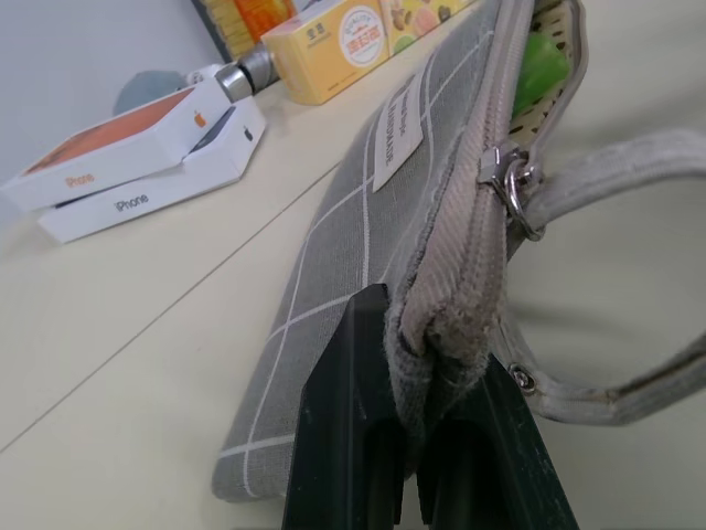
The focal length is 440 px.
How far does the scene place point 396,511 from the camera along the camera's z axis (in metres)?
0.06

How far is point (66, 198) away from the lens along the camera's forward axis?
33.4 centimetres

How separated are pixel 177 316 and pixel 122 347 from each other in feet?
0.10

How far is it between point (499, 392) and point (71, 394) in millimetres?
206

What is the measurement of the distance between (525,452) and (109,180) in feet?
1.12

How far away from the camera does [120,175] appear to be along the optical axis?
0.31 m

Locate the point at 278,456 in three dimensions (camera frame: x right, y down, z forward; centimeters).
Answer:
(-1.9, 5.0, 11.2)

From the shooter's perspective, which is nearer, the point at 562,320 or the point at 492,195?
the point at 492,195

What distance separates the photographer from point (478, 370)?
0.201 ft

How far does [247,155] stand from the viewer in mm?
332

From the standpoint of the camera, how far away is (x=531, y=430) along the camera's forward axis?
6.0 cm

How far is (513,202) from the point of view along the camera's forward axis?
0.07 m

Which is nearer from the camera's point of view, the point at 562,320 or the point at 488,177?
the point at 488,177

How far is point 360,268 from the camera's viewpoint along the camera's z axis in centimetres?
13.1

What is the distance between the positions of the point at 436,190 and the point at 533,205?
0.59 inches

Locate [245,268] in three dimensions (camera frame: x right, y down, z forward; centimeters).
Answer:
(-5.5, 0.1, 22.2)

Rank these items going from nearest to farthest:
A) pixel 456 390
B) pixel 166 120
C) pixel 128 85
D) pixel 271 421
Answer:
1. pixel 456 390
2. pixel 271 421
3. pixel 166 120
4. pixel 128 85

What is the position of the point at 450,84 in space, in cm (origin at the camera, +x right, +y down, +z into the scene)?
(3.0, -5.6, 13.2)

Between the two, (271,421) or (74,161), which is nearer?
(271,421)

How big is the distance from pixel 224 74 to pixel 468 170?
17.65 inches

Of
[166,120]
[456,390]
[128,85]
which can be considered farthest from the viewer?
[128,85]

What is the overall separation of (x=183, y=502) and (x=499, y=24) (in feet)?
0.52

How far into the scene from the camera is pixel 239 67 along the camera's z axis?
0.46 meters
